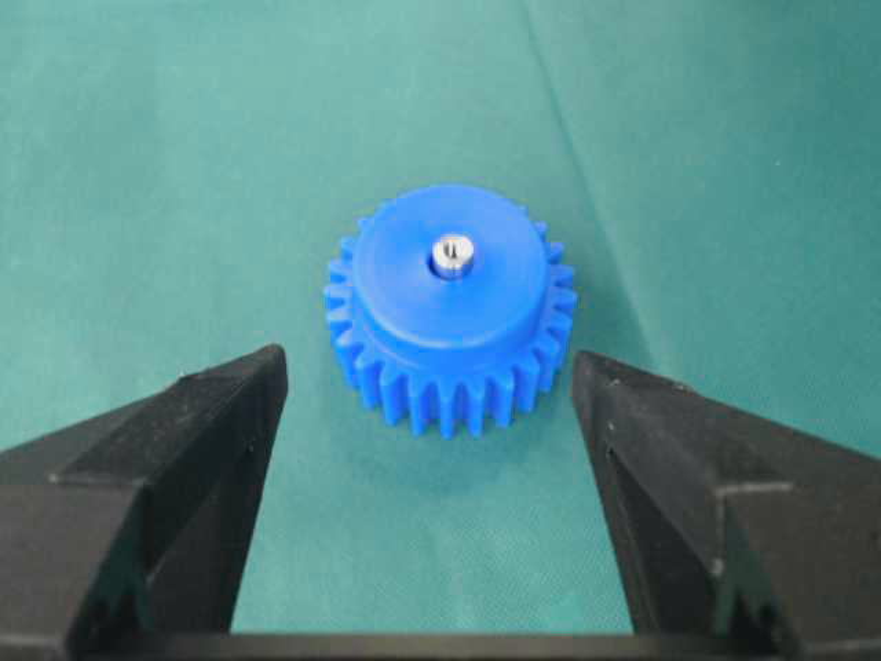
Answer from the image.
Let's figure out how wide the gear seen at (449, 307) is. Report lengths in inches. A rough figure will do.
3
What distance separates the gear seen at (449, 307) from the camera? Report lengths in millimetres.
259
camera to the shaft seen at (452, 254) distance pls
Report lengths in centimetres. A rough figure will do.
27
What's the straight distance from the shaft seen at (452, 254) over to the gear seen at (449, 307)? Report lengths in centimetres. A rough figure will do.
2
